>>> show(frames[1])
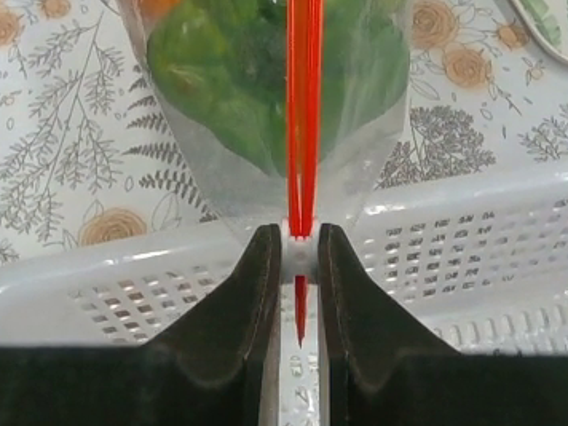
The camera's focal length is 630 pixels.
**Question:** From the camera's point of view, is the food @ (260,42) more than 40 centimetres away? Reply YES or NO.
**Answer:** NO

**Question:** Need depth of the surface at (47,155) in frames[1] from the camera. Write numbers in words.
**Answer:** Thirty-nine centimetres

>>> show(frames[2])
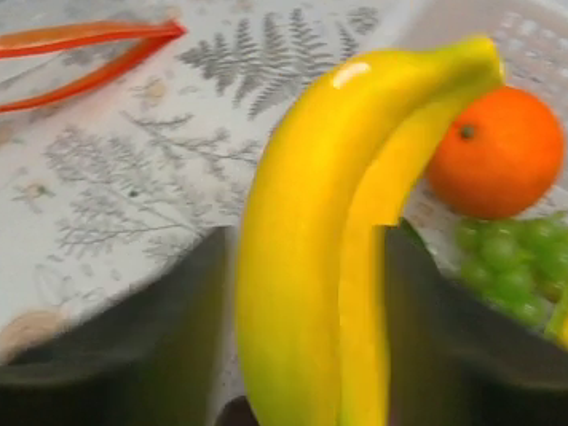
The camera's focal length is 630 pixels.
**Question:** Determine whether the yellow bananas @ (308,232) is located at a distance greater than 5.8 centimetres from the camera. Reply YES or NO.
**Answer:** YES

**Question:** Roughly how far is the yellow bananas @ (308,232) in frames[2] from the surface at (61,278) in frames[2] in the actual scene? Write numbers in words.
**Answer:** Twenty-five centimetres

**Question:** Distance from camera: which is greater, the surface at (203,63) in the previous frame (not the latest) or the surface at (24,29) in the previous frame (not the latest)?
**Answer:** The surface at (24,29) in the previous frame (not the latest)

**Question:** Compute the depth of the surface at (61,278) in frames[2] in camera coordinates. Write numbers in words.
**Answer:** Thirty-five centimetres

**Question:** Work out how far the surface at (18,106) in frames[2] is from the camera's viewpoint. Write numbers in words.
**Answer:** Thirty-seven centimetres

